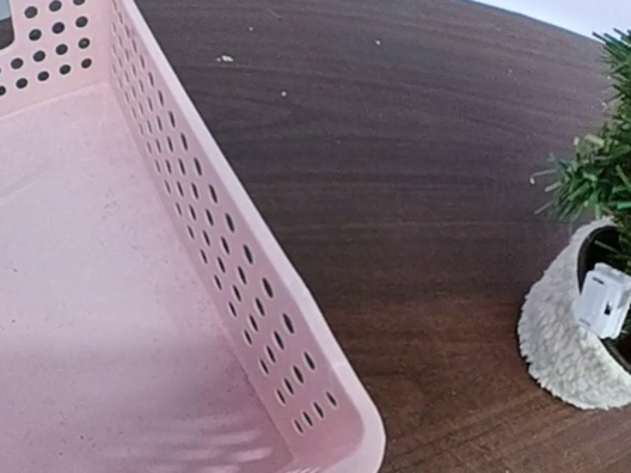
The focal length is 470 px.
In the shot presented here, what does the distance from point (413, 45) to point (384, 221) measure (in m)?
0.21

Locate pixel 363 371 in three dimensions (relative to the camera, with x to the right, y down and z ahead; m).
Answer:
(0.024, 0.068, 0.230)

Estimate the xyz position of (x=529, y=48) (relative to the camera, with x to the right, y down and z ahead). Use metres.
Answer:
(0.238, -0.221, 0.476)

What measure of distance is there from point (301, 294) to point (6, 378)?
0.15m

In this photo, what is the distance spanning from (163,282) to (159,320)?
20 millimetres

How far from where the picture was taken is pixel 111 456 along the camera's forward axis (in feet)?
0.59

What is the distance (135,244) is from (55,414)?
96mm

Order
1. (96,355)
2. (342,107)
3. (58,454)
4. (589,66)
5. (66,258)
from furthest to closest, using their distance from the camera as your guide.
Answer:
(589,66), (342,107), (66,258), (96,355), (58,454)

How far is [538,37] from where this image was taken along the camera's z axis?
503 mm

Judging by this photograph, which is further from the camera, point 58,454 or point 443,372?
point 443,372

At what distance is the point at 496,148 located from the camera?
0.35m

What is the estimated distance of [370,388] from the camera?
8.87 inches

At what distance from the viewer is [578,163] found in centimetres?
14.6

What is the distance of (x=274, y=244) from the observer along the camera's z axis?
0.16m

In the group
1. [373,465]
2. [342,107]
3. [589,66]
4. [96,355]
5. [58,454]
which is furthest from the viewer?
[589,66]

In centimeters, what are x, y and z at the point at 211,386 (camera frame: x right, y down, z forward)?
(-4.9, 6.8, 20.7)

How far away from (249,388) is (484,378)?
0.421ft

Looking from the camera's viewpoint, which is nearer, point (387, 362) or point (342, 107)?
point (387, 362)

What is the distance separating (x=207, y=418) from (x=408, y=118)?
0.832 feet

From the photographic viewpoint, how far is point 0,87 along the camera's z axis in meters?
0.25

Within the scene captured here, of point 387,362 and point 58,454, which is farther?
point 387,362

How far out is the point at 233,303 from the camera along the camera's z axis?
8.00 inches

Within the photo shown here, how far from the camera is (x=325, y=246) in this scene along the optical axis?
26.6 centimetres
